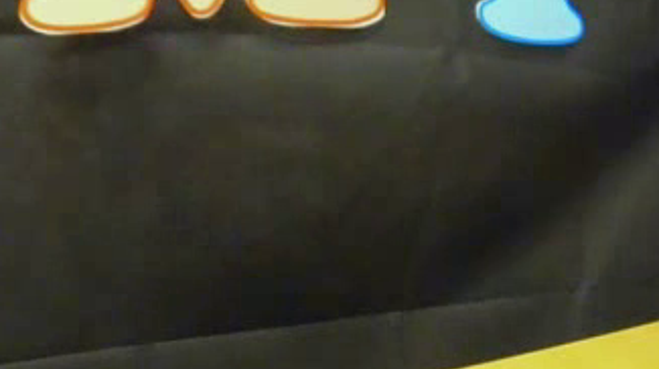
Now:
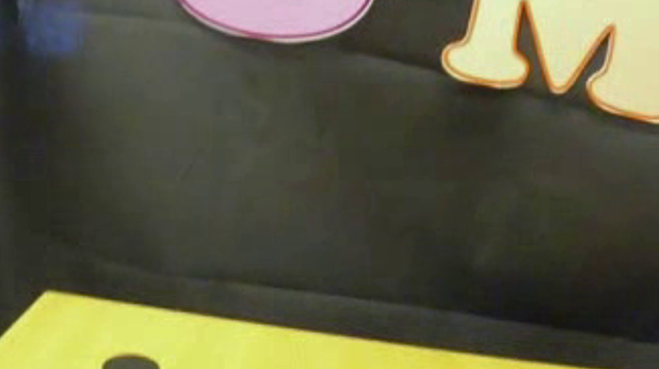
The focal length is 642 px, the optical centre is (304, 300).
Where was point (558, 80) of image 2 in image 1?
[200, 0]
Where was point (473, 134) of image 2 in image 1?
[103, 102]
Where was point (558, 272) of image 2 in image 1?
[274, 259]
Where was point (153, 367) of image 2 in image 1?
out of view
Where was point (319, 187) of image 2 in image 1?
out of view
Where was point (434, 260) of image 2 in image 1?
[96, 289]
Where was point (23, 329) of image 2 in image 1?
out of view
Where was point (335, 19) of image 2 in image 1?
out of view
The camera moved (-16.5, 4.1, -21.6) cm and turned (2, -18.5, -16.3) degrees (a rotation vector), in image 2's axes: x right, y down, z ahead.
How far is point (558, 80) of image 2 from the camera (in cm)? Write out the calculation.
In image 1: (200, 0)
Lens distortion: too large to triangulate
Depth: about 72.6 cm
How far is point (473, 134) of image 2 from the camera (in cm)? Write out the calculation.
In image 1: (103, 102)
Lens distortion: too large to triangulate
Depth: about 75.7 cm
